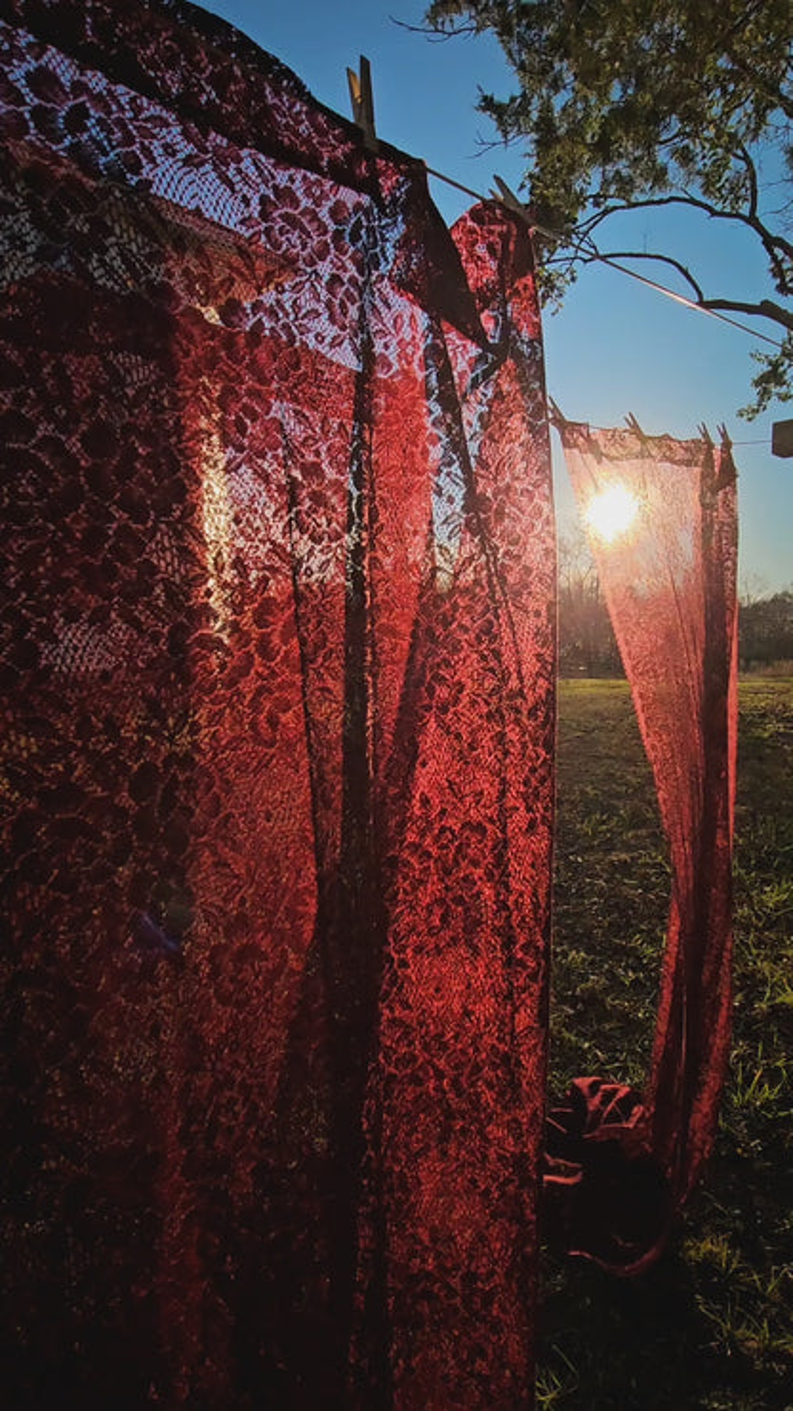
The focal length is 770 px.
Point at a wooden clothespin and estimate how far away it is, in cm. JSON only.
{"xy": [363, 102], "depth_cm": 63.9}
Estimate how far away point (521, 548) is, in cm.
69.0
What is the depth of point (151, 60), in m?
0.534
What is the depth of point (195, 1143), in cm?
53.2
